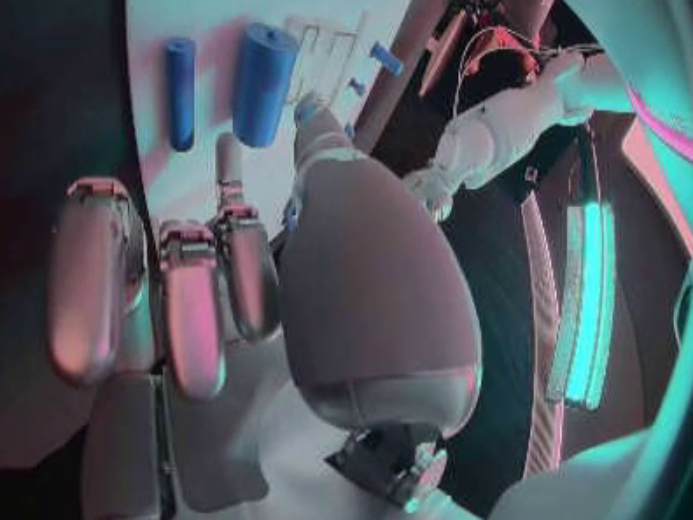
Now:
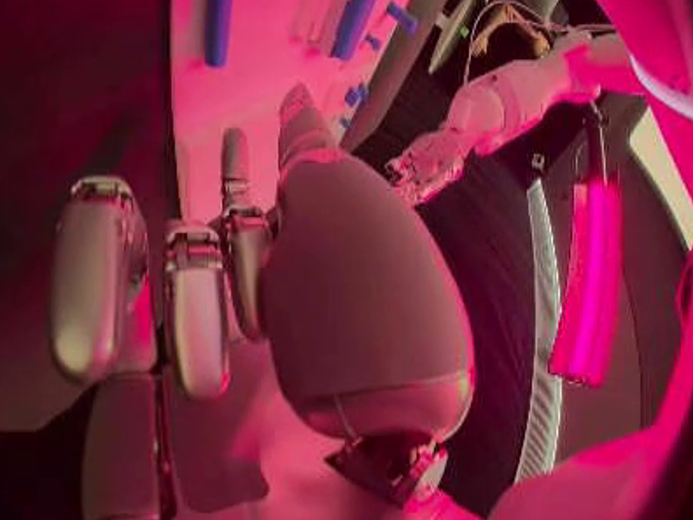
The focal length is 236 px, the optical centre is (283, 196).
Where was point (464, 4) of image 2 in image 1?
[453, 26]
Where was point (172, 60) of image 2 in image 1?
[136, 146]
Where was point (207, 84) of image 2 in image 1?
[177, 161]
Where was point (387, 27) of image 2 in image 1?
[372, 70]
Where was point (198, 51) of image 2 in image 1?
[164, 133]
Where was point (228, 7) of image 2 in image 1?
[187, 94]
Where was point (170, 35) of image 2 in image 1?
[132, 123]
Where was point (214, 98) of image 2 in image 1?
[186, 172]
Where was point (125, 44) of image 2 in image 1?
[86, 137]
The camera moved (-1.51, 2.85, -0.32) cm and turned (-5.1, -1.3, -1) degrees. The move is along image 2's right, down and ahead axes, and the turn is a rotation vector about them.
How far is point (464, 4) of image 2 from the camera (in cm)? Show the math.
In image 1: (453, 26)
Lens distortion: too large to triangulate
Depth by eye ~ 114.0 cm
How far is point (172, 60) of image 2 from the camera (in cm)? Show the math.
In image 1: (136, 146)
Lens distortion: too large to triangulate
Depth by eye ~ 11.8 cm
